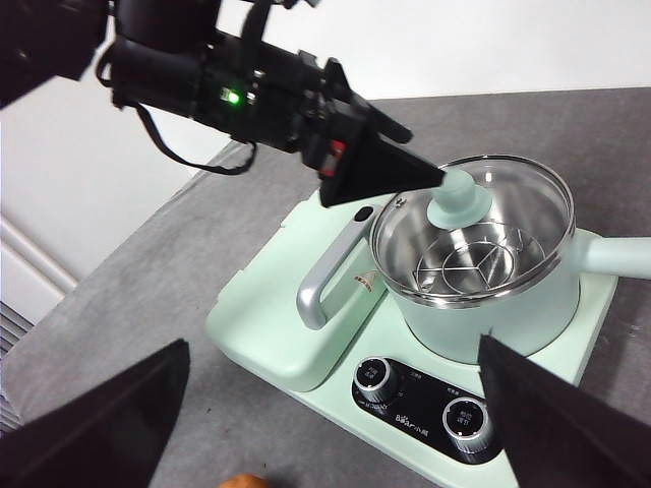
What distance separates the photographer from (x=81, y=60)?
0.257m

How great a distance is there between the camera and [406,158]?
0.310 metres

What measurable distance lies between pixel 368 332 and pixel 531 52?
503 millimetres

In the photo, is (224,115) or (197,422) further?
(197,422)

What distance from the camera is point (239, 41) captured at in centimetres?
27.5

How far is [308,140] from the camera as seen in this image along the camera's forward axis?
0.293 meters

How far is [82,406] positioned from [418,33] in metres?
0.795

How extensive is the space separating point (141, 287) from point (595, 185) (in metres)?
0.684

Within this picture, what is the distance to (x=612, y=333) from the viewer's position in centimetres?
40.4

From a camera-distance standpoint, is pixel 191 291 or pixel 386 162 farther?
pixel 191 291

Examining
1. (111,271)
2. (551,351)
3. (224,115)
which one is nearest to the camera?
(224,115)

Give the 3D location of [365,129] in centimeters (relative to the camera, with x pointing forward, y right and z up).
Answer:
(29.1, 2.0, 7.2)

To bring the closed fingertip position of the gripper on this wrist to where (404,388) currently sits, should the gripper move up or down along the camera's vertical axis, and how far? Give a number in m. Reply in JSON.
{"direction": "down", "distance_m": 0.093}

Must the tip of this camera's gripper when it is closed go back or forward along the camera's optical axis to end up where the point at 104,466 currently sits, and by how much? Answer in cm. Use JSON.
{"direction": "back", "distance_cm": 3.8}

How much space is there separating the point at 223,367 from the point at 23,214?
3.207 ft

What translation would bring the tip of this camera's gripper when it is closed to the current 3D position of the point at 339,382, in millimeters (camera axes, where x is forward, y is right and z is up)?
(293, 4, -98)

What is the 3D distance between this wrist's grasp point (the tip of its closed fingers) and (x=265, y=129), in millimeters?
203

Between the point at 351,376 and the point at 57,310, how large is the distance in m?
0.660

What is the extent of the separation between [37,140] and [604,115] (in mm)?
1233

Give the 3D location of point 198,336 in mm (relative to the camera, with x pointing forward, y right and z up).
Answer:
(628, -184, -128)

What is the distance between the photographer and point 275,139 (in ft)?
0.983

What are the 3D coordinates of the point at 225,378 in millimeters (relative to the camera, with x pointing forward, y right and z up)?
(554, -131, -165)

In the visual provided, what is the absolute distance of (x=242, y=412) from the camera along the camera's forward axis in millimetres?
508

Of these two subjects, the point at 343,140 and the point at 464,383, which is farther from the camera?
the point at 464,383

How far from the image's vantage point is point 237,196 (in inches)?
33.95

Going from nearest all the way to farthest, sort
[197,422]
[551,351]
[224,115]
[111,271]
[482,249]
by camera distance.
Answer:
[224,115], [551,351], [482,249], [197,422], [111,271]

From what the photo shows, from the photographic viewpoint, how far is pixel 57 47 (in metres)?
0.249
